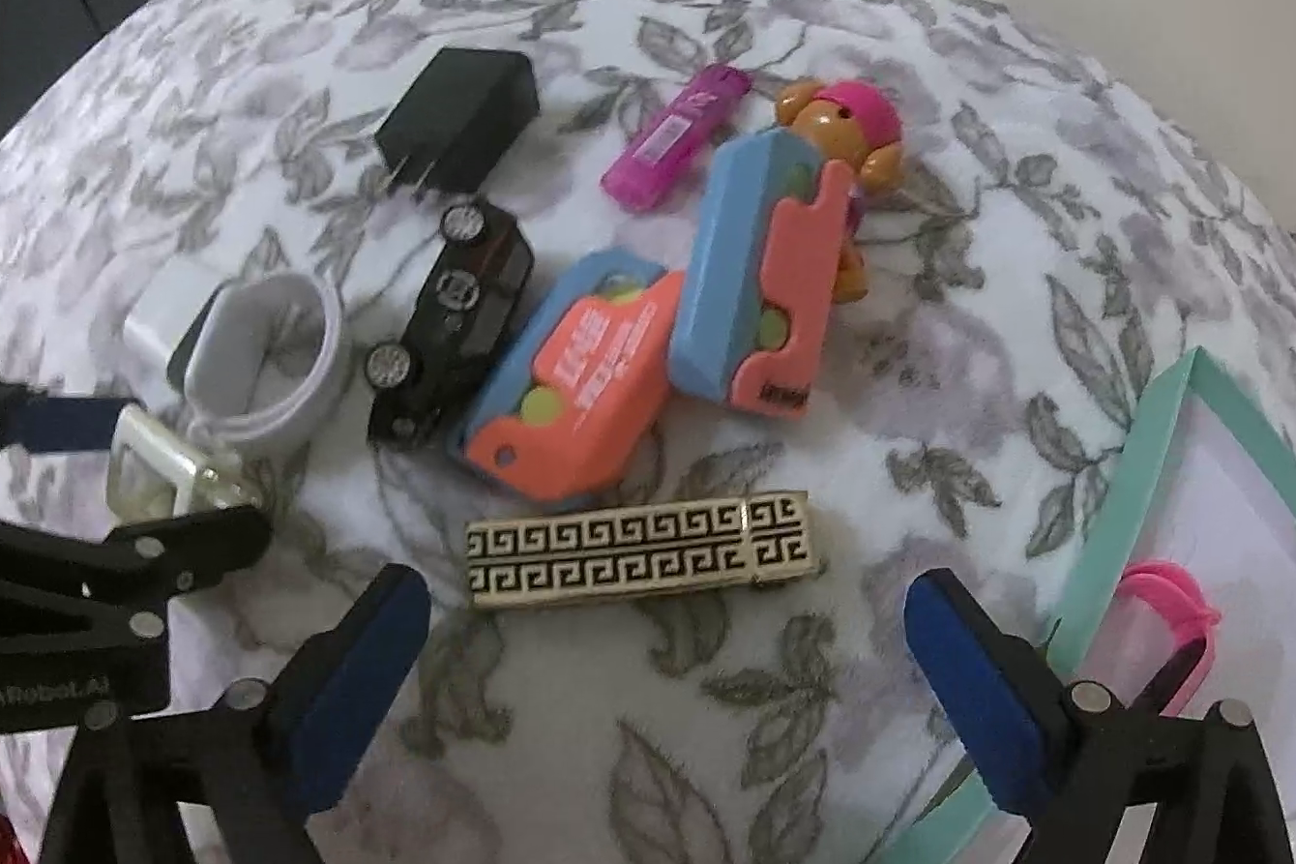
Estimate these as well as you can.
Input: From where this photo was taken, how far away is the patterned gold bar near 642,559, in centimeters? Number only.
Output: 12.8
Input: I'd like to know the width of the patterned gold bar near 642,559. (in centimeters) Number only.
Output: 2.0
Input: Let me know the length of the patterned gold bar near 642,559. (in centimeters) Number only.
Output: 7.9
